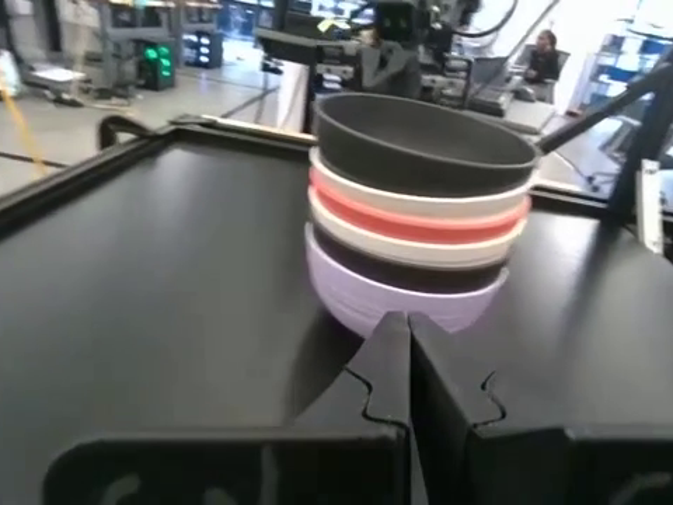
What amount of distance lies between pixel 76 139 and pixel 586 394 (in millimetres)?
3413

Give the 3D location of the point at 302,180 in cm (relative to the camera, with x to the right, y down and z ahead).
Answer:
(-4.7, -10.2, 65.1)

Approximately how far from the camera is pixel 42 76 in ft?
12.21

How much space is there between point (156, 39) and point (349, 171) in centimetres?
477.2

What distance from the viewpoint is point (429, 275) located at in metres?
0.27

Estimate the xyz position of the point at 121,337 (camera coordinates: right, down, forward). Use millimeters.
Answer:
(-149, 59, 323)

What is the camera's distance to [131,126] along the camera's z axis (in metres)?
0.66

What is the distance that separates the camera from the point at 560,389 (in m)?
0.33

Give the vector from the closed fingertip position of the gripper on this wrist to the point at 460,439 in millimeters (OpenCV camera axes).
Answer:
(1, 7, -45)

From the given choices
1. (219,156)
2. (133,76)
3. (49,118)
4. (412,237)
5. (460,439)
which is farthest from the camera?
(133,76)

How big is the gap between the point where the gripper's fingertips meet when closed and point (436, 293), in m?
0.18

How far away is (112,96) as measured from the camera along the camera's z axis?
156.03 inches

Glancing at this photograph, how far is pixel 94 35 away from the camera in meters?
4.00

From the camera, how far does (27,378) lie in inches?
11.11

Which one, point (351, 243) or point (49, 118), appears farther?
point (49, 118)

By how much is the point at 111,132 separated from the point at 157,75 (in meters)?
4.17

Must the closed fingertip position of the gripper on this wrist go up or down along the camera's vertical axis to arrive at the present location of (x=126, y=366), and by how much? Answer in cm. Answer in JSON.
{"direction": "down", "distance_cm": 5.4}

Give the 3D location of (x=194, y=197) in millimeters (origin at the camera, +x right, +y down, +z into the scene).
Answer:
(-166, -65, 544)

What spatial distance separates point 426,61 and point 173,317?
426mm

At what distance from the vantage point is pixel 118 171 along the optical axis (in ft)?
1.90

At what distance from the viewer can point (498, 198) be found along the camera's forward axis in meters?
0.26

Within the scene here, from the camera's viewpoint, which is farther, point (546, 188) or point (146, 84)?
point (146, 84)

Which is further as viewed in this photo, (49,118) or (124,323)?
(49,118)

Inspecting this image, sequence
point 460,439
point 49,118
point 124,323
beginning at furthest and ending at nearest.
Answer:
point 49,118 > point 124,323 > point 460,439

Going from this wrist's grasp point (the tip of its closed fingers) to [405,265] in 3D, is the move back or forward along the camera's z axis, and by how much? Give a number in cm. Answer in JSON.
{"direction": "forward", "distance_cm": 16.3}

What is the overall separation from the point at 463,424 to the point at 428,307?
227 mm

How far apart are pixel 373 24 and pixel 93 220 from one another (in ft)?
1.20
